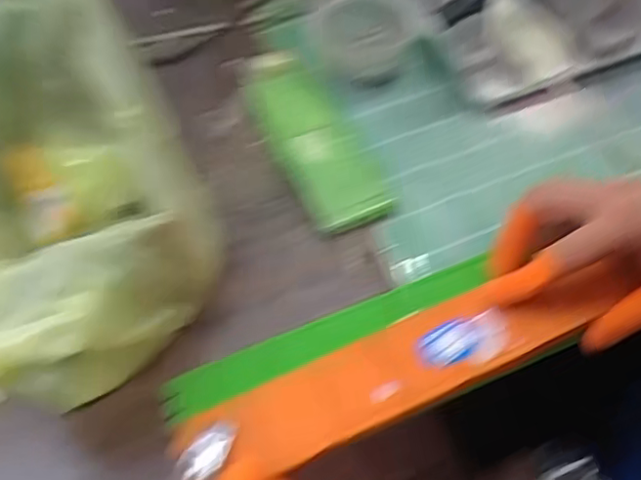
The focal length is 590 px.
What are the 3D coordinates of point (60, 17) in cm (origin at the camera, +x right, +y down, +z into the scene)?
(-20.0, -17.2, 45.4)

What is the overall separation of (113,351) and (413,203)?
243 millimetres

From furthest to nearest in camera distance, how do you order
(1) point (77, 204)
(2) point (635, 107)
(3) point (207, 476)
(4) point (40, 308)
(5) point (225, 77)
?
(5) point (225, 77), (2) point (635, 107), (1) point (77, 204), (3) point (207, 476), (4) point (40, 308)

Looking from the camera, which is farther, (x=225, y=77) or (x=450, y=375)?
(x=225, y=77)

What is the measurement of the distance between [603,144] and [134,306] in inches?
15.40

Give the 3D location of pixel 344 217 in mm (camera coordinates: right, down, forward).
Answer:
(18, -17, 445)

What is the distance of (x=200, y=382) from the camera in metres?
0.379

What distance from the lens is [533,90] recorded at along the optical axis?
0.512m

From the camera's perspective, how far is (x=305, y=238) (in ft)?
1.457

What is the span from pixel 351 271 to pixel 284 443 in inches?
5.51

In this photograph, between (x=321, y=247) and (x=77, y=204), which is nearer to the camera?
(x=77, y=204)

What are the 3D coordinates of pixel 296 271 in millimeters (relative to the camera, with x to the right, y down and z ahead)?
(-18, 23, 432)

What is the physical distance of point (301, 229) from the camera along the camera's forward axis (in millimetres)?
450

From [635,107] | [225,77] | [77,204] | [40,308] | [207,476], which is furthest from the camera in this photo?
[225,77]

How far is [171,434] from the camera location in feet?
1.162

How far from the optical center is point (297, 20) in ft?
1.978

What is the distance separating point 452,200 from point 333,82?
0.502 feet

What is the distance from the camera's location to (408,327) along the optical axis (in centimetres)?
37.2

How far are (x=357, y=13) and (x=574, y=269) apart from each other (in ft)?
1.074

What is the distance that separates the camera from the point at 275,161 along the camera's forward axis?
47.9 centimetres

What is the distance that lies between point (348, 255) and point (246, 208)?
0.299 ft

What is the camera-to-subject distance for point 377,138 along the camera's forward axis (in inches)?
19.46
